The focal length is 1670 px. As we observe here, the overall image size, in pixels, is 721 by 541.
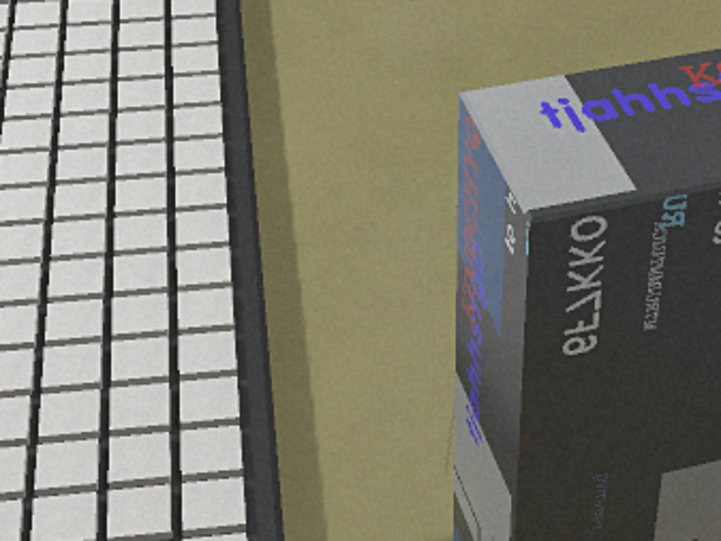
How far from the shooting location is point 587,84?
0.313 meters

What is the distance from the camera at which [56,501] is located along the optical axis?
1.449 feet

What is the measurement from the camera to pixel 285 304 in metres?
0.522

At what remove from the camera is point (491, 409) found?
13.18 inches

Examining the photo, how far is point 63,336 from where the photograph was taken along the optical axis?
0.489 meters

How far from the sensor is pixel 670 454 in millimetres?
332

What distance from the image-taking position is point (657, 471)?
0.335 metres

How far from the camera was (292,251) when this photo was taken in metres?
0.542

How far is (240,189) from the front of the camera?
544 millimetres
